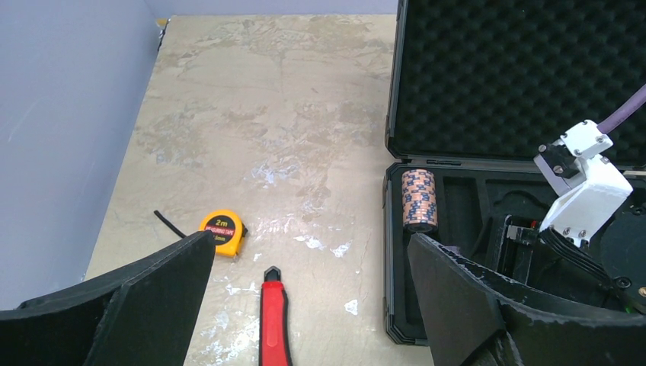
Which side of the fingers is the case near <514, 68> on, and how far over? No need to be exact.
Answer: 23 centimetres to the right
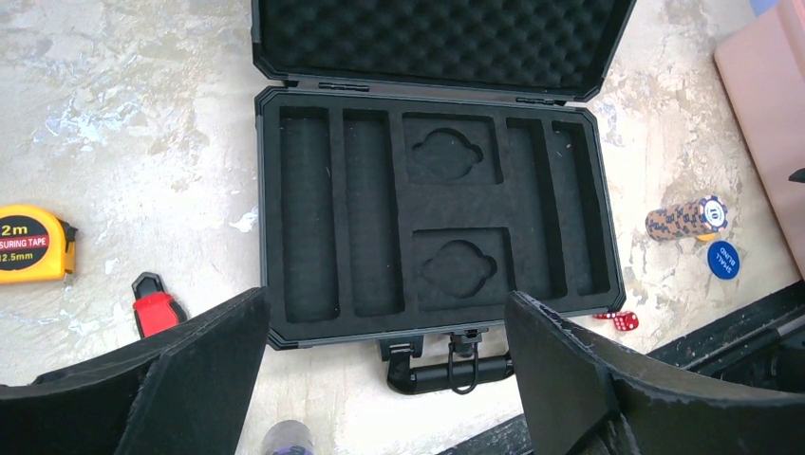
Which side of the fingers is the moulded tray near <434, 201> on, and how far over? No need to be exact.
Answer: 3 centimetres to the right
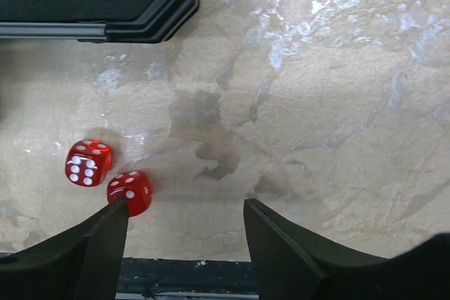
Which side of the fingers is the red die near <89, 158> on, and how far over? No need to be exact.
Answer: 5 centimetres to the left
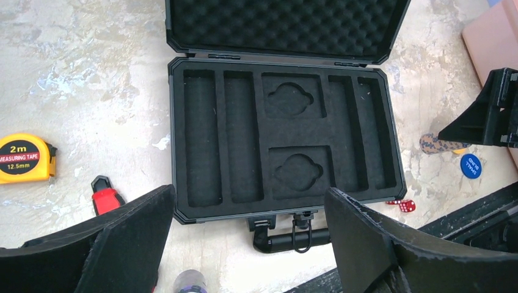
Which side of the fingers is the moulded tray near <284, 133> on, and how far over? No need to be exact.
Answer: 4 centimetres to the right
